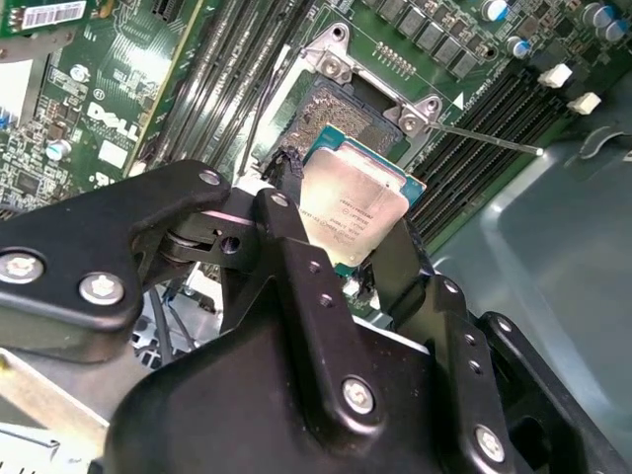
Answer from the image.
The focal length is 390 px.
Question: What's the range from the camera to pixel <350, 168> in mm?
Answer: approximately 143 mm

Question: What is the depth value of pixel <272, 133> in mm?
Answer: approximately 198 mm

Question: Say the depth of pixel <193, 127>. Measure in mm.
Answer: approximately 196 mm

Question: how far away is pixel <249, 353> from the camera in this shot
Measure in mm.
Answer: approximately 70 mm

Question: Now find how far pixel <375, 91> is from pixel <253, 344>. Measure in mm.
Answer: approximately 150 mm

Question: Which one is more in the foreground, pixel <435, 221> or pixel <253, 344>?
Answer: pixel <253, 344>

